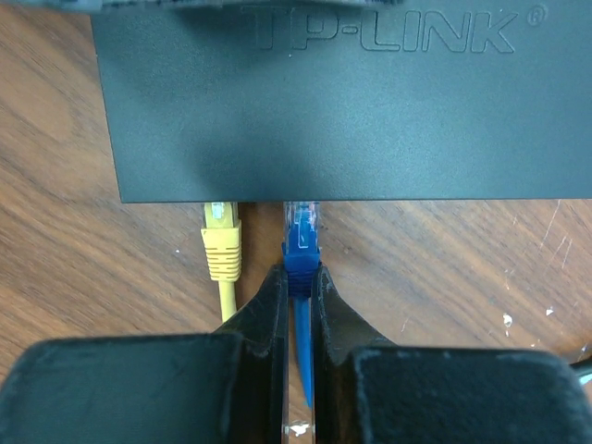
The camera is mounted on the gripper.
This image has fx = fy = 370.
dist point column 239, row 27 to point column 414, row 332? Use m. ~0.141 m
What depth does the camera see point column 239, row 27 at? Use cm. ~9.5 cm
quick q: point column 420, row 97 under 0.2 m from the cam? Yes
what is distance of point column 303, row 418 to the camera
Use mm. ~180 mm
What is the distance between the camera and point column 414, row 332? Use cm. ~16.6 cm
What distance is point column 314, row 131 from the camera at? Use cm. ~10.6 cm
